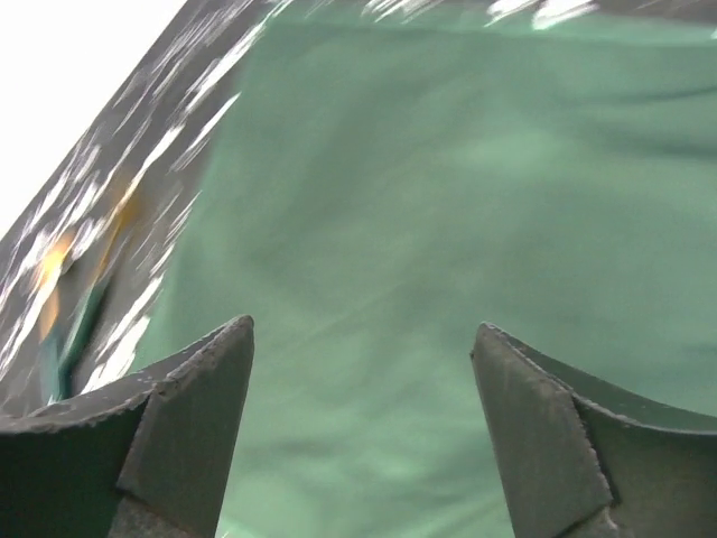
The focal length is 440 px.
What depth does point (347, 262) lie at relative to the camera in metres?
0.36

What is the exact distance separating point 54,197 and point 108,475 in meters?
0.53

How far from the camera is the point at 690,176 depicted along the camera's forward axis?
301 mm

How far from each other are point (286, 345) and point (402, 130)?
8.09 inches

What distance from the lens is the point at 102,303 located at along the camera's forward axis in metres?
0.43

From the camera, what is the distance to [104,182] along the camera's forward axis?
1.520 feet

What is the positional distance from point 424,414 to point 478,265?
0.12 m

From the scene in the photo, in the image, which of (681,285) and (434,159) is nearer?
(681,285)

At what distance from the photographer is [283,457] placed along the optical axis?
0.34m

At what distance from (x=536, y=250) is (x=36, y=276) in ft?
1.63

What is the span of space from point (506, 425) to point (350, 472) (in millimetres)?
245

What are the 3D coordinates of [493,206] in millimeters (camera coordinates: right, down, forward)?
(100, -51, 337)

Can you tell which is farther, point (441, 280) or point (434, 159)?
point (434, 159)

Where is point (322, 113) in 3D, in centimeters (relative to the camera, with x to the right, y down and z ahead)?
(-3.7, -14.6, 39.9)

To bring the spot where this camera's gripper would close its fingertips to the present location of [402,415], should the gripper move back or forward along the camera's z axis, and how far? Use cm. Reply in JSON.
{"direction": "forward", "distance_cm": 17.5}

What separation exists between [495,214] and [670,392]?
6.49 inches

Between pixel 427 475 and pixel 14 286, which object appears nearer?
pixel 427 475

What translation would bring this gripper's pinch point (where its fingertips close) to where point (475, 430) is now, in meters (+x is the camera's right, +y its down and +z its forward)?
(0.081, 0.091, 0.158)

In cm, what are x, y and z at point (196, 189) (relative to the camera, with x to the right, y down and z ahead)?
(-16.2, -8.1, 42.5)

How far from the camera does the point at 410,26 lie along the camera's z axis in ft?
1.28

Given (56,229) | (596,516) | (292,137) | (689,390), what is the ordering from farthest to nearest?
(56,229)
(292,137)
(689,390)
(596,516)

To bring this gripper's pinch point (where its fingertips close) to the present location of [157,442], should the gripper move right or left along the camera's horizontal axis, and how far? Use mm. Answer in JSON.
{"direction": "left", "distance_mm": 37}

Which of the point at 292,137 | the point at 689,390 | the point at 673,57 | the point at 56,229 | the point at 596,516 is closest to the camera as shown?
the point at 596,516

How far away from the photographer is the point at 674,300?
28.9 centimetres

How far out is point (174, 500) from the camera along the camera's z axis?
3.53 inches

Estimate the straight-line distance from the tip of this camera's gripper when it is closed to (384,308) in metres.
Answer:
0.20

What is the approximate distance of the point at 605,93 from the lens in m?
0.33
